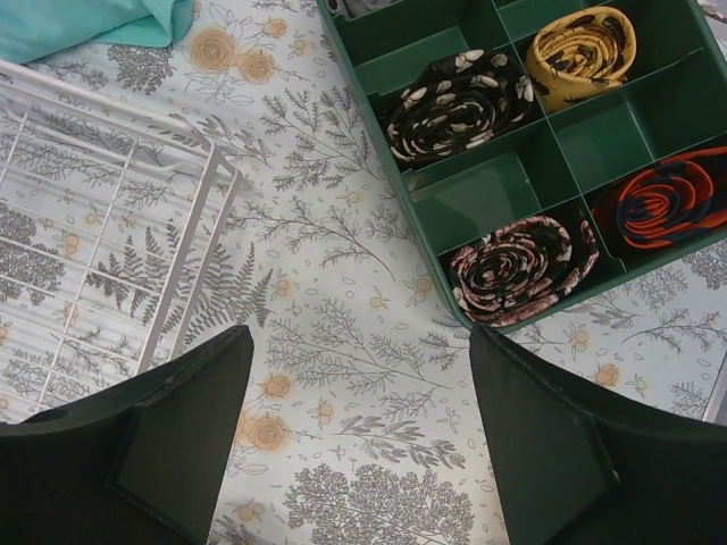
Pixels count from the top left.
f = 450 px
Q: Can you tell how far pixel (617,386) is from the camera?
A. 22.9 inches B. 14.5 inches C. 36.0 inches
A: B.
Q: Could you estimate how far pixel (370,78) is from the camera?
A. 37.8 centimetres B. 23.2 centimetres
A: A.
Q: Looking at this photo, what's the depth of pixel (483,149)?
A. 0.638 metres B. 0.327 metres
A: B.
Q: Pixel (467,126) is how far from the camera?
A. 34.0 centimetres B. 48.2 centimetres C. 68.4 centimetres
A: A.
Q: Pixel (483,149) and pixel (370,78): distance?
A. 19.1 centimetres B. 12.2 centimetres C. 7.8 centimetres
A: B.
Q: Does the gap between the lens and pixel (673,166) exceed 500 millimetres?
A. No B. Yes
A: A.
